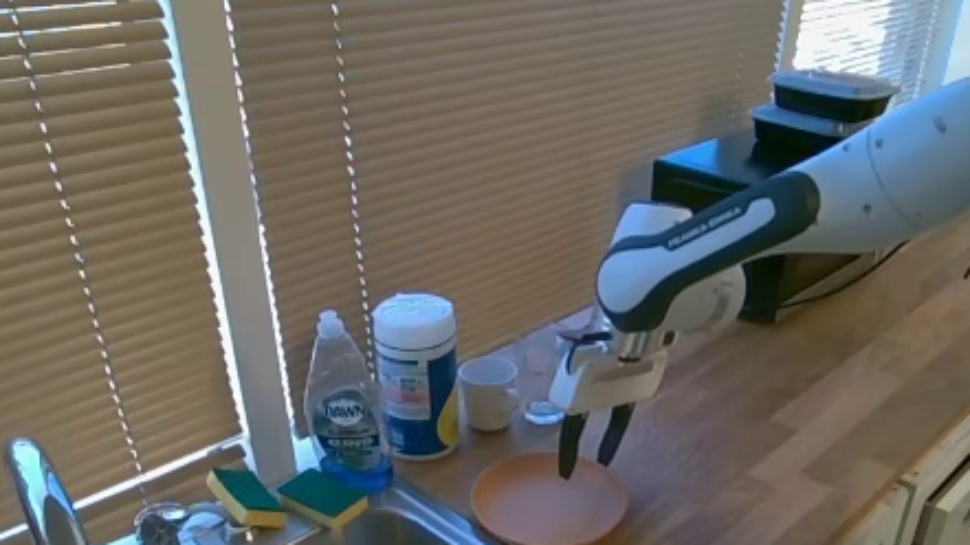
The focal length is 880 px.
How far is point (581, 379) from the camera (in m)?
1.022
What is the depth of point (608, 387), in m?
1.075
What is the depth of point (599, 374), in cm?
105.2
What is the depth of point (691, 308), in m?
0.931
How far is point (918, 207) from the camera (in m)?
0.756
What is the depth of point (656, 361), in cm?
114.0
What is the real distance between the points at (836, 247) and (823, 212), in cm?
4.4
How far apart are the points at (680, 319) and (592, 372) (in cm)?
13.9
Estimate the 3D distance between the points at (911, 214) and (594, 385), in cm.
39.9
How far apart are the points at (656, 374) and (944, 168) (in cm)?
48.1
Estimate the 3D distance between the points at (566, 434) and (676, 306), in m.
0.245
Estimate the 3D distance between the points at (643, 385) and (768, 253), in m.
0.339
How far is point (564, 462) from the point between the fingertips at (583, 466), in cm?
5.2
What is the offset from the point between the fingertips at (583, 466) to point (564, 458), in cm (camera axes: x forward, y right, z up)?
-4.4, -2.9, 1.4
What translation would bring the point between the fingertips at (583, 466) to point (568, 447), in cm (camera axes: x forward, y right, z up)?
-5.5, -2.5, 2.8
